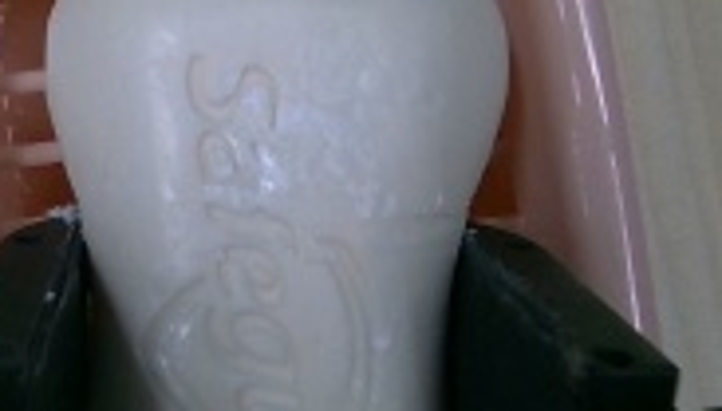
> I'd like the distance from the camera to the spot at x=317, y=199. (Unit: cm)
7.1 centimeters.
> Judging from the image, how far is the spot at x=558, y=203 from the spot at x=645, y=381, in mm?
42 millimeters.
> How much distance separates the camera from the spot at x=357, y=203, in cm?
7.2 centimeters.
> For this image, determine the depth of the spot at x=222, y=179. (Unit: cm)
7.0 centimeters.
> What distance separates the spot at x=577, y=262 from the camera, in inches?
4.3 inches.
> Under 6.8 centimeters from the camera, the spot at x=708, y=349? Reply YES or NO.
NO.
